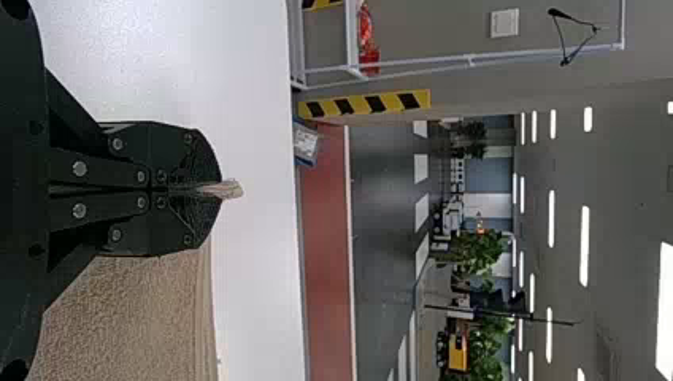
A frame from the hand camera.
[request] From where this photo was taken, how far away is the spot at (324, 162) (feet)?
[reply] The depth is 8.5 ft.
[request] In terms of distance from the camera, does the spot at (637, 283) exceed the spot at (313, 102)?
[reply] Yes.
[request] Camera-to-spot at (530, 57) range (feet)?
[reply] 5.3 ft.
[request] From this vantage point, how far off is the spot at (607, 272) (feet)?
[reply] I'd say 14.8 ft.
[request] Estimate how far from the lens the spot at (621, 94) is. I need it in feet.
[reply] 5.8 ft, roughly.
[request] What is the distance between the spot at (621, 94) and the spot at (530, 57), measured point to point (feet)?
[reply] ~1.9 ft
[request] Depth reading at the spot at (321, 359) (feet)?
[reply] 8.3 ft from the camera.
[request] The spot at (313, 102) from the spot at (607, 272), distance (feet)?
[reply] The distance is about 15.5 ft.
